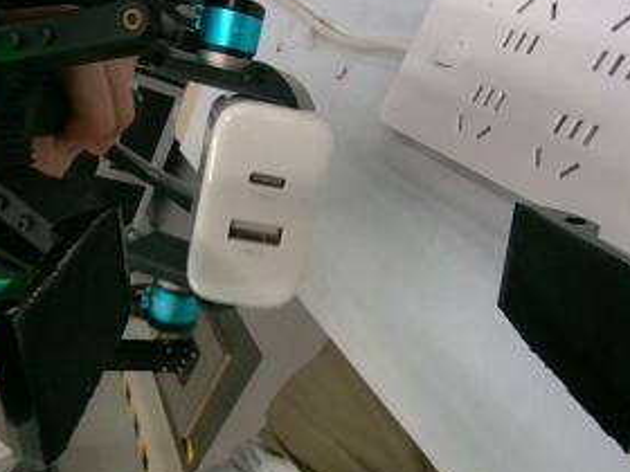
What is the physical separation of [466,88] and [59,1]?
0.172 meters

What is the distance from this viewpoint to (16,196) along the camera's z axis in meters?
0.137

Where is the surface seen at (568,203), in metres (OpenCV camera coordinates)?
(0.093, -0.012, 0.190)

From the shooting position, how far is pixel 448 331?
249mm

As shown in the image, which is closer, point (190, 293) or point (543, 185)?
point (190, 293)

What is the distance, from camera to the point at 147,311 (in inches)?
5.51

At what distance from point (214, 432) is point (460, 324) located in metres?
1.412

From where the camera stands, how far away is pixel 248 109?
0.105 metres

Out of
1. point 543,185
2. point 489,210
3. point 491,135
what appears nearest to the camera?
point 543,185

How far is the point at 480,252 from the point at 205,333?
1491 millimetres

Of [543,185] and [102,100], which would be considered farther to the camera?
[543,185]

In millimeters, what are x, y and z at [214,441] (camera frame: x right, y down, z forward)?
(-307, 631, 1475)

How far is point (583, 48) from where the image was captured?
194mm

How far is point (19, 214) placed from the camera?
0.452 ft

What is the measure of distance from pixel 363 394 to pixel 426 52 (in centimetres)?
30.2

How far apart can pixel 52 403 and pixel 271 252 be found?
58mm

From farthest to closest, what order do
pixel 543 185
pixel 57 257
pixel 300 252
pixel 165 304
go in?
1. pixel 543 185
2. pixel 165 304
3. pixel 300 252
4. pixel 57 257

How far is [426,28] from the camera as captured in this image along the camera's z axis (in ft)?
0.833

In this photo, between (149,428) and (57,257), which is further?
(149,428)

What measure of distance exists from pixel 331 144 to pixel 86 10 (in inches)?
2.98

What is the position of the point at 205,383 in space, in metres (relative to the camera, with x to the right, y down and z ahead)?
(-0.356, 0.480, 1.566)

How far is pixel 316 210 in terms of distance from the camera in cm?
11.2

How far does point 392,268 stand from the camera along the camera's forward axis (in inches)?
11.09
